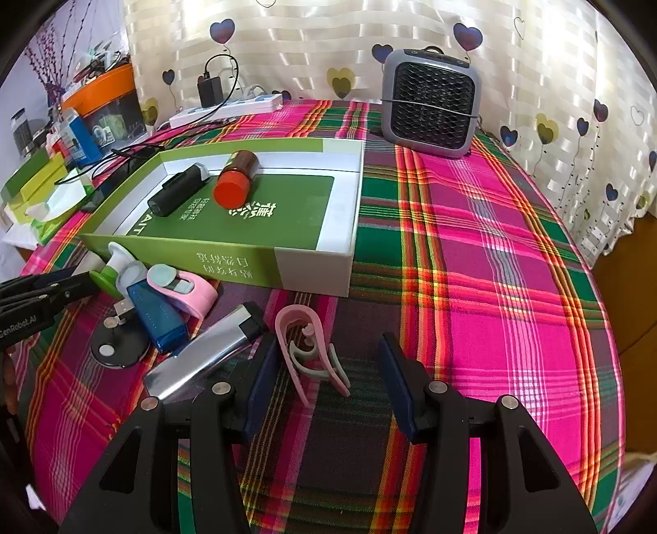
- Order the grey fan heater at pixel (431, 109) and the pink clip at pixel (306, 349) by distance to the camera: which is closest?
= pink clip
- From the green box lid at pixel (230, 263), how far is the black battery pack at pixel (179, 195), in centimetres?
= 12.3
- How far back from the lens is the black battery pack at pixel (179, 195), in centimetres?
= 19.6
